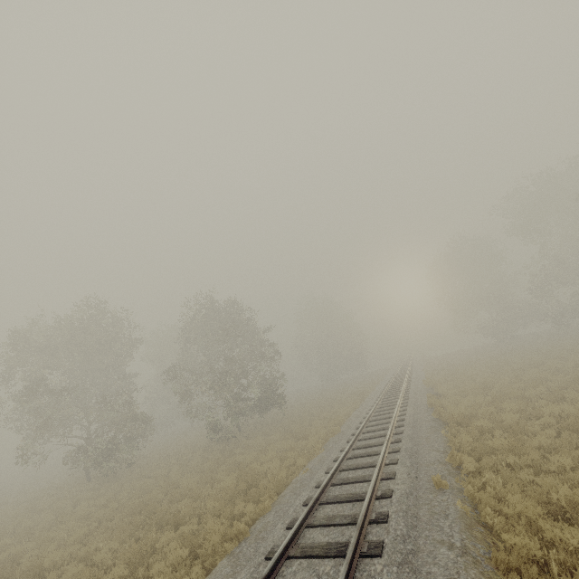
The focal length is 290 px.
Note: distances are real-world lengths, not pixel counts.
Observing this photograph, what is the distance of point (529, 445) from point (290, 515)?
24.4 ft

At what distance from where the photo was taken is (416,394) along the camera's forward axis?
2036 centimetres

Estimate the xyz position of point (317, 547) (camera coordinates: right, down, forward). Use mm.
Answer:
(588, 5329, 5973)

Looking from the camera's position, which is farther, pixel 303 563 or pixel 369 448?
pixel 369 448

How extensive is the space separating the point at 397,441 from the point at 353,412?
11081mm

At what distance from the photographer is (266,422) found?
2811 cm

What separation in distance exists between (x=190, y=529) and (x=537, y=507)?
9322 millimetres

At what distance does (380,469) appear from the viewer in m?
8.88

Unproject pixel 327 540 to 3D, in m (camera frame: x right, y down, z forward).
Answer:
(0.81, 5.40, 6.23)

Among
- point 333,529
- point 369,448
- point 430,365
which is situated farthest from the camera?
point 430,365

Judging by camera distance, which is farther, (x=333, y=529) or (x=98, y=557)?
(x=98, y=557)

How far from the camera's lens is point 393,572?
16.0ft

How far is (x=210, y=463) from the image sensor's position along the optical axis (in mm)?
16750

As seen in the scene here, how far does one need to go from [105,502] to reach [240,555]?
13.0 meters

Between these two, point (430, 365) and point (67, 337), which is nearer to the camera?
point (67, 337)

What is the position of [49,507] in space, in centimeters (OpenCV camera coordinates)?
(-1474, 1341, 1777)

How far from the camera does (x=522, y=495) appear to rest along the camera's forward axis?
6.57 m

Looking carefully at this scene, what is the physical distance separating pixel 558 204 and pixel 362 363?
3437 centimetres

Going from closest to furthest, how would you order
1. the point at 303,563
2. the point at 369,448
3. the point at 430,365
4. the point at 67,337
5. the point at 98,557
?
the point at 303,563 → the point at 98,557 → the point at 369,448 → the point at 67,337 → the point at 430,365

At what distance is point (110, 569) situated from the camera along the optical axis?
859cm
